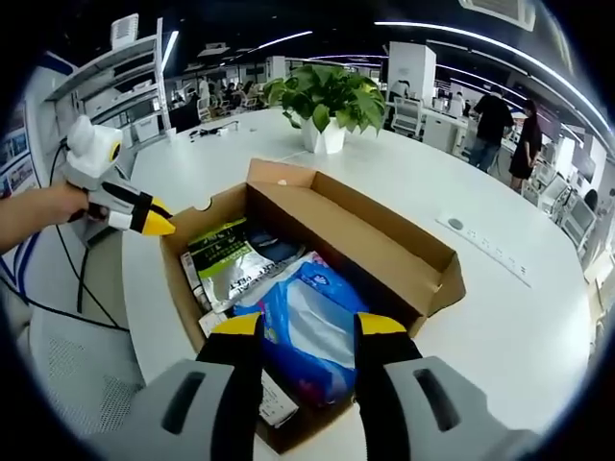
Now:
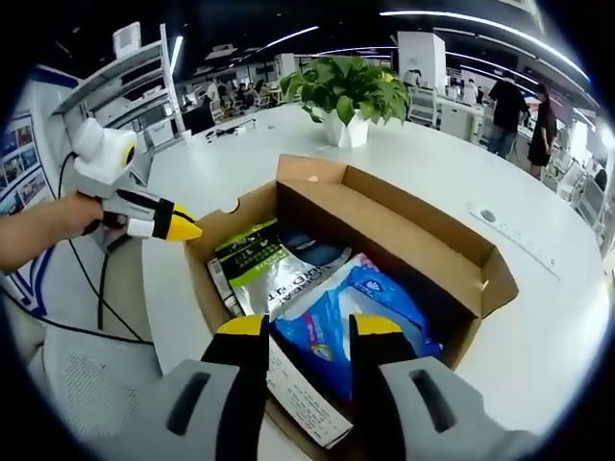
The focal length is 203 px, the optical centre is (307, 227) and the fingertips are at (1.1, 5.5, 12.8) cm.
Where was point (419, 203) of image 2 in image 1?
[381, 209]
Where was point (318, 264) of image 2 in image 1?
[276, 260]
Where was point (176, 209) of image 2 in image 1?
[154, 203]
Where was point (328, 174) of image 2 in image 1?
[297, 178]
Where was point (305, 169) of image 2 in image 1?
[274, 173]
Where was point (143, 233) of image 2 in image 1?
[122, 225]
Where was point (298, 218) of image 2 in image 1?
[263, 218]
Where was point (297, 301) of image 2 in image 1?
[253, 291]
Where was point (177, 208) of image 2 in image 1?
[155, 202]
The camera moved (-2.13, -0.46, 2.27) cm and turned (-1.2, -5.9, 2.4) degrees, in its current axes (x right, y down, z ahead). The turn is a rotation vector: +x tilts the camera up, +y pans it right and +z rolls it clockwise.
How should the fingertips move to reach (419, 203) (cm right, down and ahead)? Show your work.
Match in image 1: (381, 209)
Lens distortion: too large to triangulate
Depth by eye ~ 27.4 cm
Right of the camera ~ 17.0 cm
Down from the camera ~ -3.6 cm
From the fingertips = (right, down, depth) - fingertips = (17.0, -3.6, 27.4) - (1.1, 5.5, 12.8) = (15.9, -9.1, 14.6) cm
Between the fingers? no
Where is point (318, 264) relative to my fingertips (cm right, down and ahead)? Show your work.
Match in image 1: (276, 260)
Lens distortion: small
With the camera's turn undone = (276, 260) rotated by (1.2, 5.9, -2.4) degrees = (298, 256)
Disparity in x = 298 - 318 = -20 px
Pixels from centre = 298 - 307 = -9 px
Depth = (focal length * move right - pixels from centre * move ahead) / disparity = (203 * (-2.13) - (-9) * 2.27) / (-20) = (-432.39 - (-20.43)) / (-20) = -411.96 / (-20) = 20.6 cm
Right of the camera = (x - centre x) * depth / focal length = (318 - 307) * 20.6 / 203 = 1.1 cm
Down from the camera = (y - centre y) * depth / focal length = (264 - 227) * 20.6 / 203 = 3.8 cm
From the fingertips = (right, down, depth) - fingertips = (1.1, 3.8, 20.6) - (1.1, 5.5, 12.8) = (0.0, -1.7, 7.8) cm
Between the fingers? no
